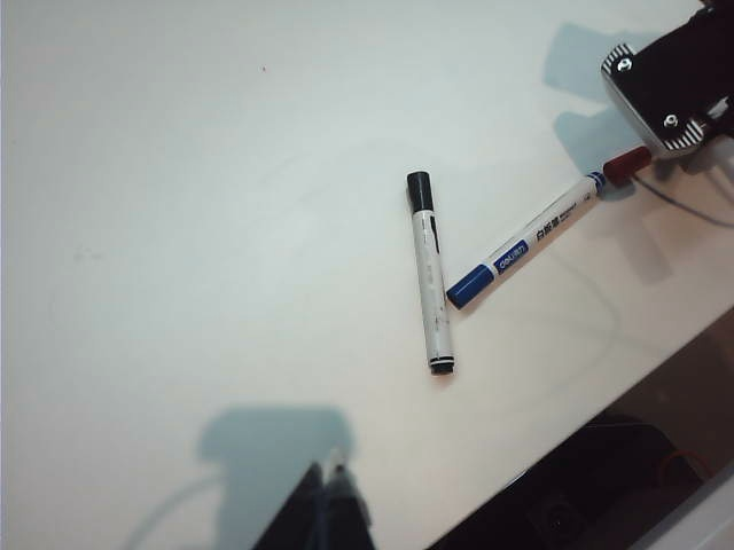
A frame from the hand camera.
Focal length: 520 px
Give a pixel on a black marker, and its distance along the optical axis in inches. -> x=430, y=276, 14 inches
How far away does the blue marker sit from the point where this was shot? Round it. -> 14 inches
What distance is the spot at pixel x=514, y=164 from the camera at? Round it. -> 16 inches
